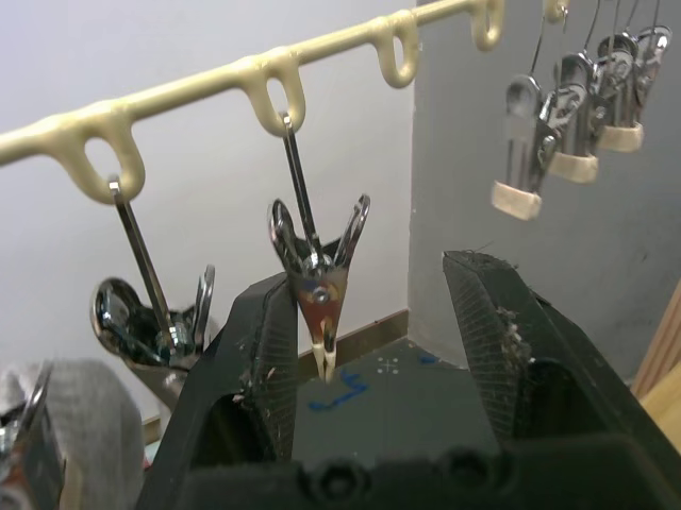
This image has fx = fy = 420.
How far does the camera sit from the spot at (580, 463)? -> Around 4.9 cm.
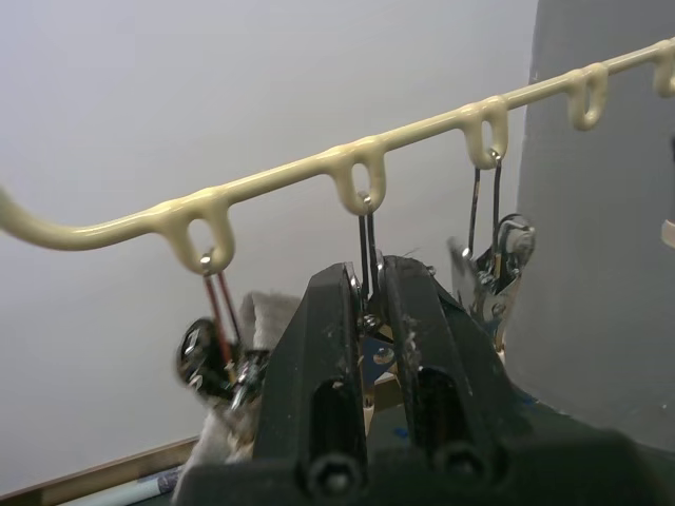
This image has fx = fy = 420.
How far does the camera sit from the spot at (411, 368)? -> Around 6.7 cm.
